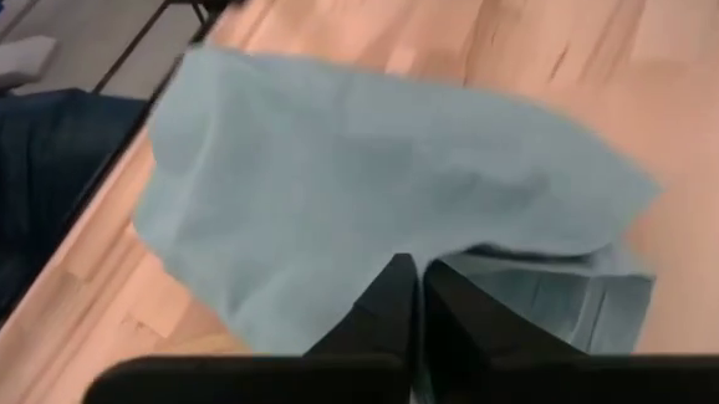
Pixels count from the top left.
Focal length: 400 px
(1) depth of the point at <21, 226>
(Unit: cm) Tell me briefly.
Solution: 63.5 cm.
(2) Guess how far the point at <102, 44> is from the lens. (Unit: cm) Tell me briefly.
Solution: Maybe 212.7 cm.
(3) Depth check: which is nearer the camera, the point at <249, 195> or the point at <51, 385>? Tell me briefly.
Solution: The point at <249, 195>.
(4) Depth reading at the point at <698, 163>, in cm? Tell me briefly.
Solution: It's roughly 16.0 cm from the lens.
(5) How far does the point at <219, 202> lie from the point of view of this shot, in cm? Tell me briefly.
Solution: 18.5 cm.
